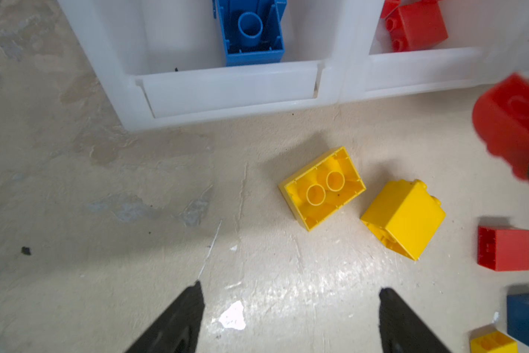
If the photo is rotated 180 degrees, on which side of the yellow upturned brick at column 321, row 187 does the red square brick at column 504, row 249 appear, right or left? Left.
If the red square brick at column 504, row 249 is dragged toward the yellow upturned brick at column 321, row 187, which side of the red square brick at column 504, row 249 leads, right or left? Left.
